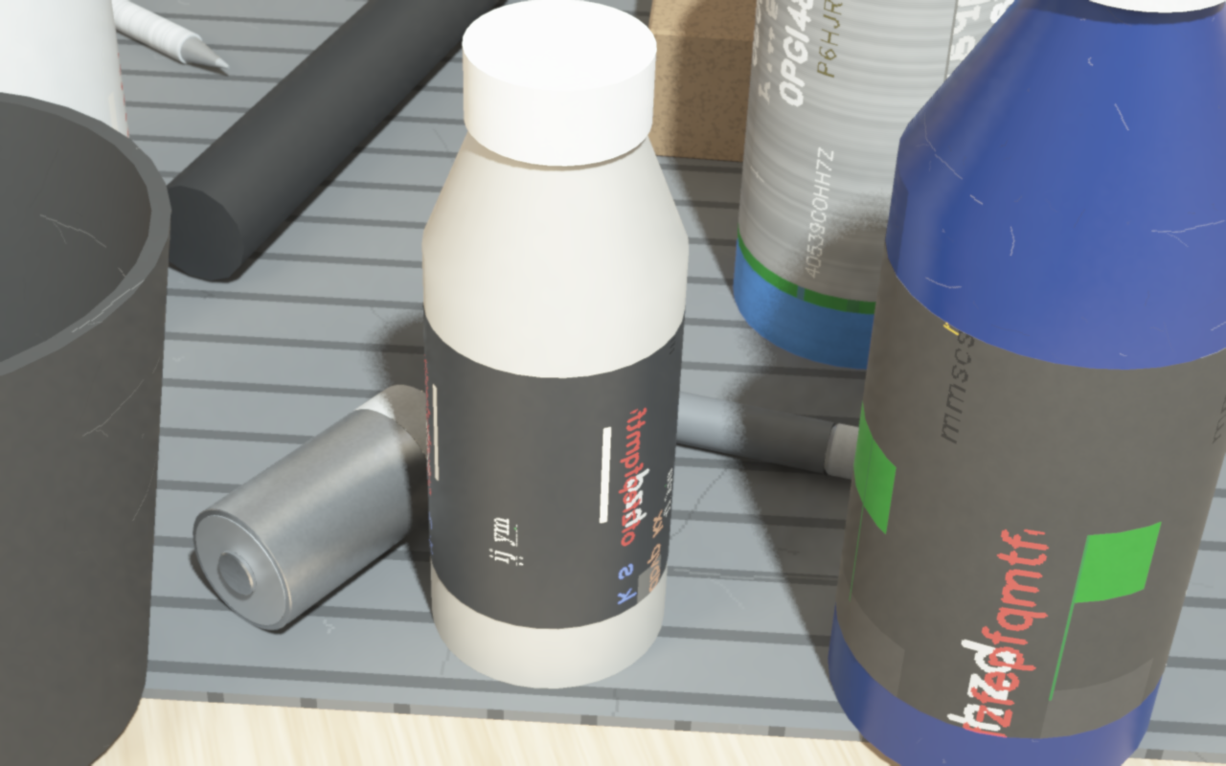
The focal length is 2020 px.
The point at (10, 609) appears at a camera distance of 12.2 inches.
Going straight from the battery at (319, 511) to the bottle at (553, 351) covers 2.8 inches.
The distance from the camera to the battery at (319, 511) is 14.6 inches.
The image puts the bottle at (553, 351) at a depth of 12.7 inches.
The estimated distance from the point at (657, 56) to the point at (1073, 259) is 9.1 inches.
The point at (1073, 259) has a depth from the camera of 11.3 inches.
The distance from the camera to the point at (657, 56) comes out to 19.8 inches.
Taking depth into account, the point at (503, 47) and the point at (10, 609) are 4.5 inches apart.
